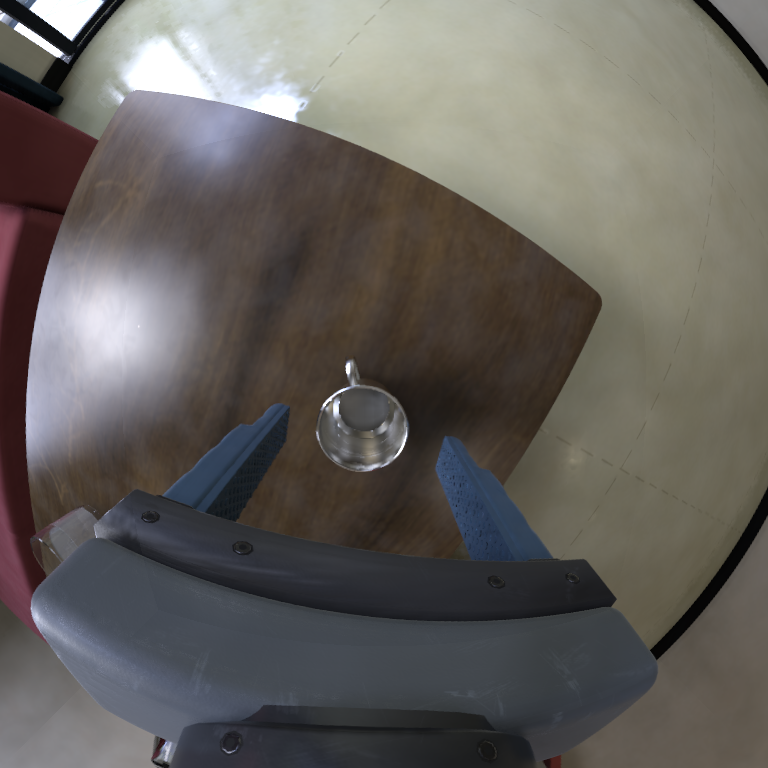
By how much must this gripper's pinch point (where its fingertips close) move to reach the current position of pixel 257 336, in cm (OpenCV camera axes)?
(-9.1, -7.3, 5.2)

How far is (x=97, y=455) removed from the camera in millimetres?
275

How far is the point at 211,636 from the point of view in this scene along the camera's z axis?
3.8 cm

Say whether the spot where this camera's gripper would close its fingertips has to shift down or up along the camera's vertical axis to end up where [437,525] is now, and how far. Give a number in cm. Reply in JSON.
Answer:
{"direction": "down", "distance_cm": 10.3}

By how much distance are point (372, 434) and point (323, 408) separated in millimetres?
71

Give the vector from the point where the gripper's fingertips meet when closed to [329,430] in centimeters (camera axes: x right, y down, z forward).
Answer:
(-2.8, 0.0, 3.7)

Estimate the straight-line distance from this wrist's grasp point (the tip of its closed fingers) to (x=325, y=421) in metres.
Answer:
0.043

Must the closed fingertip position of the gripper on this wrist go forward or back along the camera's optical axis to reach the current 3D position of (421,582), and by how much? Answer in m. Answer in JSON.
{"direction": "back", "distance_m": 0.141}

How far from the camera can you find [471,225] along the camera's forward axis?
244mm

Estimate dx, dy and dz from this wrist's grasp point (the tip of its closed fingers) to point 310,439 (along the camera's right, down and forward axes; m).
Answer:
(-0.051, 0.013, 0.073)

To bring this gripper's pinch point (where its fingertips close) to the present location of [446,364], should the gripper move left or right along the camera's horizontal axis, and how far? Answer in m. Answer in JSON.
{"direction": "right", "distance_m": 0.063}

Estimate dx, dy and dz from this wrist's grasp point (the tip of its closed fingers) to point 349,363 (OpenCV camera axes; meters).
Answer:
(-0.010, -0.048, 0.012)

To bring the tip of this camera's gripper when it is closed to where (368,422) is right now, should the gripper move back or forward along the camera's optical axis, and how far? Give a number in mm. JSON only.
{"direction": "forward", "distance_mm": 70}

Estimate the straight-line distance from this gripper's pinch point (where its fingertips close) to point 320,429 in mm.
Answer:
35

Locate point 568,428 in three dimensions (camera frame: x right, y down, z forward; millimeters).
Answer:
(470, 113, 758)

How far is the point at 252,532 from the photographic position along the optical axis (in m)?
0.068

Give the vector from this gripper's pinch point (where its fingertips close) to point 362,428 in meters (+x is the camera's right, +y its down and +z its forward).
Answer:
(-0.006, 0.003, 0.071)

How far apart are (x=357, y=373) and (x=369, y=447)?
0.058 metres

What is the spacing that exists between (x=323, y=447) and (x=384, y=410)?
70 mm

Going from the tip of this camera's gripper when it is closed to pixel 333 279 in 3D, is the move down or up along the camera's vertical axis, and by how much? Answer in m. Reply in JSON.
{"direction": "up", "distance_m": 0.116}
